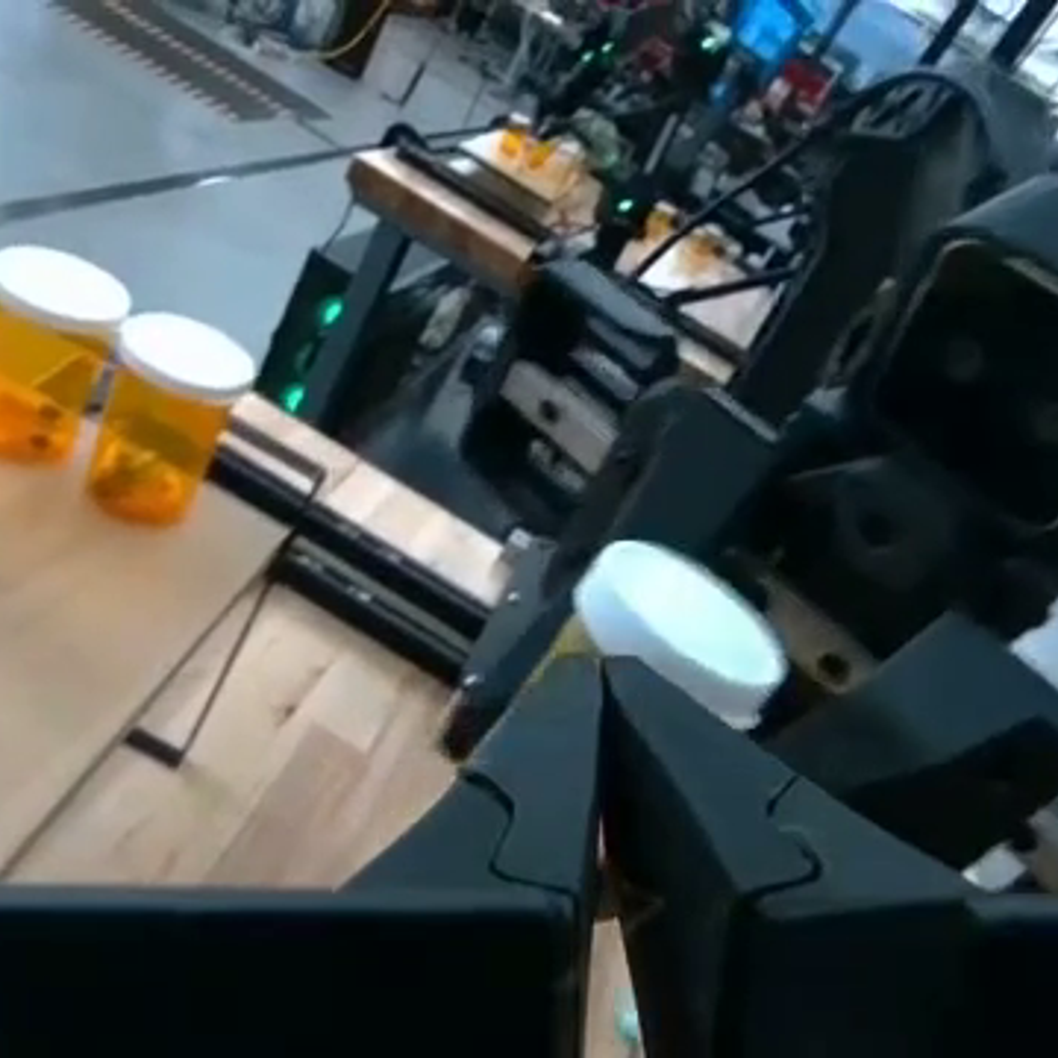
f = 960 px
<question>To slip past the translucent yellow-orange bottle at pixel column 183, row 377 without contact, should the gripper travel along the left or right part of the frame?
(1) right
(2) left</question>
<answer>(1) right</answer>
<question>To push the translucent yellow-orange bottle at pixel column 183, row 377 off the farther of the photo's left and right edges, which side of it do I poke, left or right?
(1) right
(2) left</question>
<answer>(2) left</answer>
